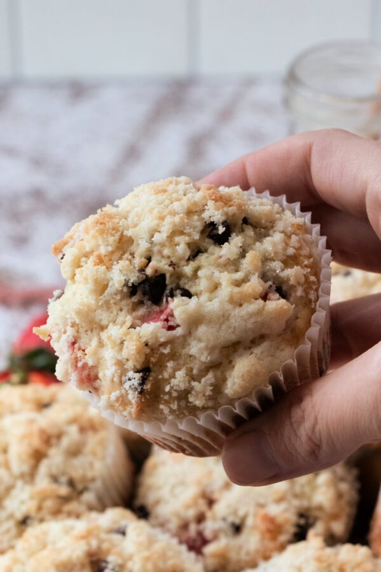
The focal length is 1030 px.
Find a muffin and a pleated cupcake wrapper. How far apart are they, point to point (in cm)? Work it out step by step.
Muffin: pixel (187, 302), depth ≈ 25.0 cm
Pleated cupcake wrapper: pixel (278, 381), depth ≈ 25.8 cm
Difference in the image plane ≈ 3.0 cm
Depth difference = 25.8 - 25.0 = 0.8 cm
Total distance = √(difference in the image plane² + depth difference²) = √(3.0² + 0.8²) = 3.1 cm
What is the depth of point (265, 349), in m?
0.253
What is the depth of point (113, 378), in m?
0.249
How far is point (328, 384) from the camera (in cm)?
24.6
